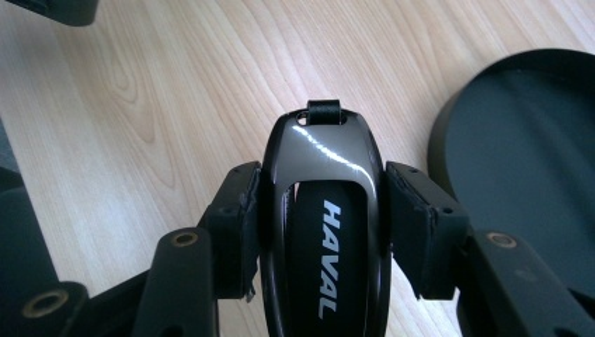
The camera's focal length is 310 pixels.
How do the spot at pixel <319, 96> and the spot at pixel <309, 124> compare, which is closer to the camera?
Should be the spot at pixel <309, 124>.
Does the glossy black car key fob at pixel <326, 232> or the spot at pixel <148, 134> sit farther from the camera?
I'd go with the spot at pixel <148, 134>.
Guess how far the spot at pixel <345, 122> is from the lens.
The depth is 8.7 centimetres.
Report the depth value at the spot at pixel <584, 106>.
I'd say 23.1 centimetres.
